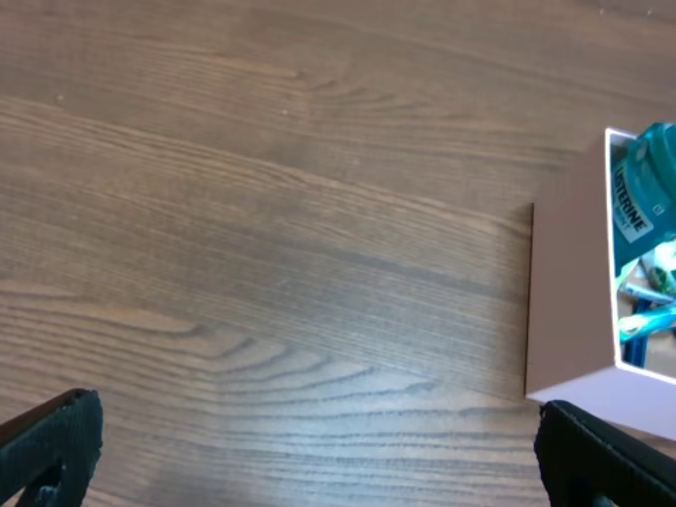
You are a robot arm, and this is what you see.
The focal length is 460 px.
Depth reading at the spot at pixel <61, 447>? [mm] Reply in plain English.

Estimated at 79 millimetres.

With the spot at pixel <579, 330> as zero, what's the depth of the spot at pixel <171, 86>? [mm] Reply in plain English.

125 millimetres more distance.

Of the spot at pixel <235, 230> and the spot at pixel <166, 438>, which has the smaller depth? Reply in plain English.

The nearer one is the spot at pixel <166, 438>.

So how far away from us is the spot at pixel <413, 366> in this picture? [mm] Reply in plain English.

It's roughly 348 millimetres from the lens.

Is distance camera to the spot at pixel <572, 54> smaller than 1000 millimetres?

yes

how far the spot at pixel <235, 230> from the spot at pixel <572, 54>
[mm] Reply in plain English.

roughly 455 millimetres

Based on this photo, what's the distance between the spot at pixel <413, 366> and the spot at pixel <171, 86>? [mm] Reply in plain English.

Close to 341 millimetres.

